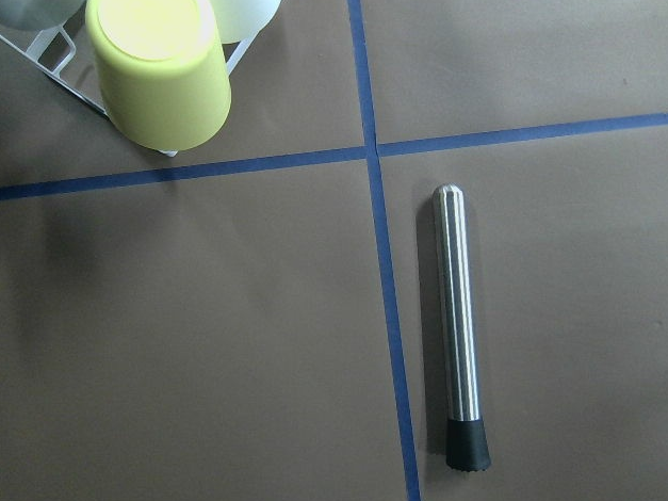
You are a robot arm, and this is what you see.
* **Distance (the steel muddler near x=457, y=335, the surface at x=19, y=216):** 13 inches
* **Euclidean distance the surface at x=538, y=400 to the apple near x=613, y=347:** can't see any apple
